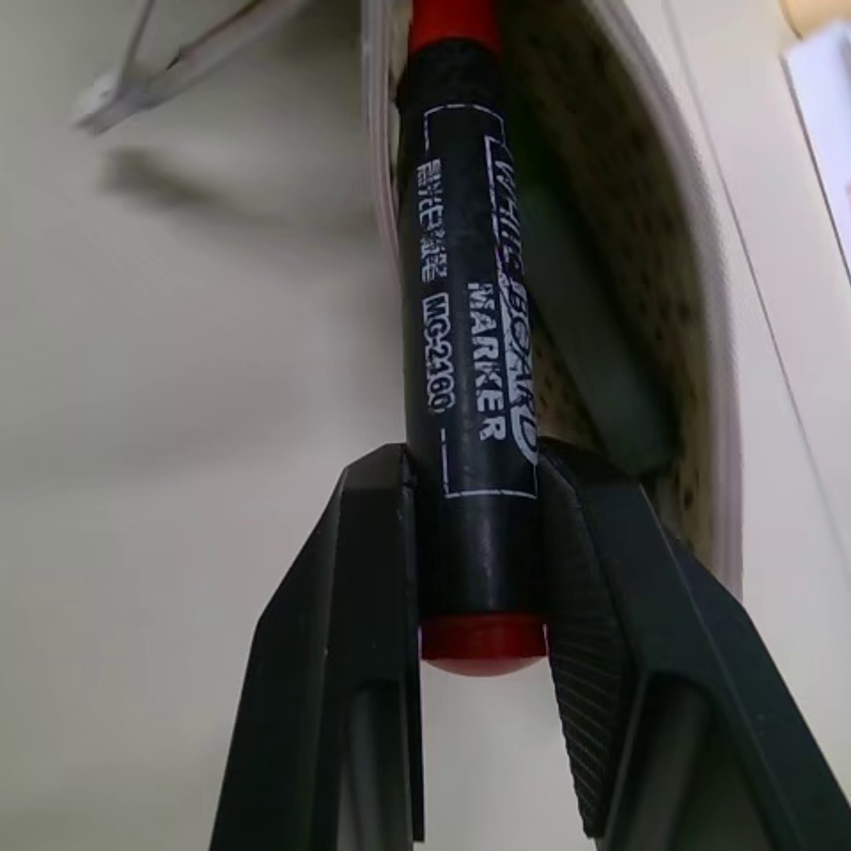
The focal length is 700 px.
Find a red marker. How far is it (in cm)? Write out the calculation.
Location: (467, 357)
Edges: (405, 341), (529, 332)
Size in the image = √((529 − 405)² + (341 − 332)²) = 124 px
Real size ≈ 1.8 cm
Distance = focal length × real size ÷ size in the image = 700 × 1.8 ÷ 124 = 10.2 cm
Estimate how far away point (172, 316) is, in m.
0.153
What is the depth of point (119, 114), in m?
0.156
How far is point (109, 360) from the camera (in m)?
0.143
